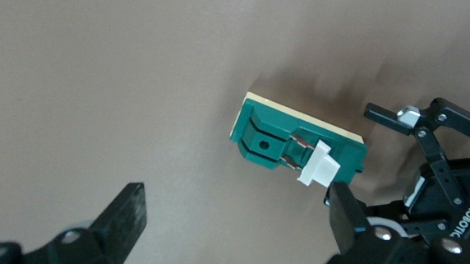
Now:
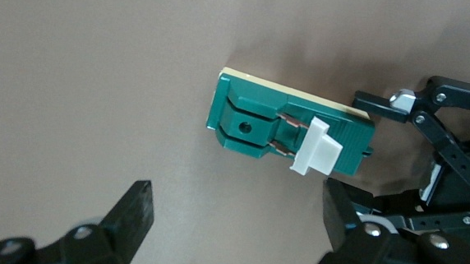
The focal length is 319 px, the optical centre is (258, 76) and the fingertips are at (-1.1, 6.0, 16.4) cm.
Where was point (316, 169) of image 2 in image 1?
[318, 182]
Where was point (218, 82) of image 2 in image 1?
[243, 105]
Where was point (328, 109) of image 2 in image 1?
[331, 134]
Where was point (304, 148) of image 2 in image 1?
[309, 164]
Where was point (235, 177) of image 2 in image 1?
[249, 181]
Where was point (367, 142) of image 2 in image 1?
[360, 162]
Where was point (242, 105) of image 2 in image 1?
[263, 127]
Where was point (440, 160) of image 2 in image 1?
[425, 173]
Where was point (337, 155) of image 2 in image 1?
[335, 172]
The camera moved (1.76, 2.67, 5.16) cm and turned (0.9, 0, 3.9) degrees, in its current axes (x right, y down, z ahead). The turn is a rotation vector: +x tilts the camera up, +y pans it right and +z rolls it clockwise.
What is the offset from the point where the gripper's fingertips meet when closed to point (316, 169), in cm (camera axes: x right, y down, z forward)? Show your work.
In image 1: (318, 182)
Lens distortion: small
Without the rotation = (318, 182) rotated by (-0.9, 0, -3.9) degrees = (326, 183)
Parallax in y = 183 − 169 = 14 px
Pixels from centre = 183 − 76 = 107 px
Depth = (focal length × move down − pixels from centre × move ahead) ÷ parallax = (319 × 2.67 − 107 × 5.16) ÷ 14 = (851.73 − 552.12) ÷ 14 = 299.61 ÷ 14 = 21.4 cm
Right of the camera = (x − centre x) × depth ÷ focal length = (316 − 258) × 21.4 ÷ 319 = 3.9 cm
Down from the camera = (y − centre y) × depth ÷ focal length = (169 − 76) × 21.4 ÷ 319 = 6.2 cm
From the fingertips = (right, down, depth) − fingertips = (3.9, 6.2, 21.4) − (-1.1, 6.0, 16.4) = (5.0, 0.2, 5.0) cm
Between the fingers? no
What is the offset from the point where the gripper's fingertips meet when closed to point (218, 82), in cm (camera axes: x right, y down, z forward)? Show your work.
In image 1: (243, 105)
Lens distortion: small
Without the rotation = (243, 105) rotated by (-0.9, 0, -3.9) degrees = (245, 111)
Parallax in y = 111 − 82 = 29 px
Pixels from centre = 111 − 76 = 35 px
Depth = (focal length × move down − pixels from centre × move ahead) ÷ parallax = (319 × 2.67 − 35 × 5.16) ÷ 29 = (851.73 − 180.6) ÷ 29 = 671.13 ÷ 29 = 23.1 cm
Right of the camera = (x − centre x) × depth ÷ focal length = (218 − 258) × 23.1 ÷ 319 = -2.9 cm
Down from the camera = (y − centre y) × depth ÷ focal length = (82 − 76) × 23.1 ÷ 319 = 0.4 cm
From the fingertips = (right, down, depth) − fingertips = (-2.9, 0.4, 23.1) − (-1.1, 6.0, 16.4) = (-1.8, -5.6, 6.7) cm
Between the fingers? no
